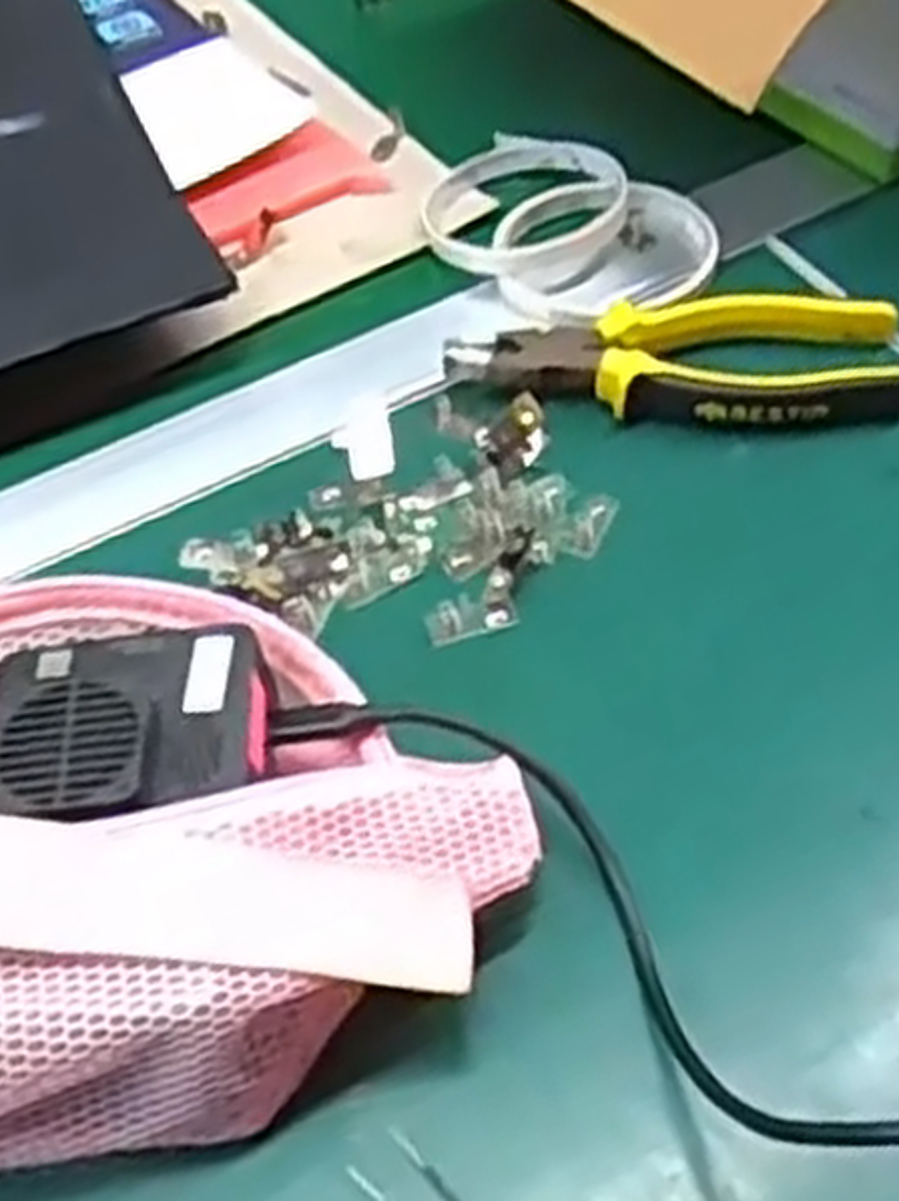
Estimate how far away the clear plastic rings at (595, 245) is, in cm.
61.4
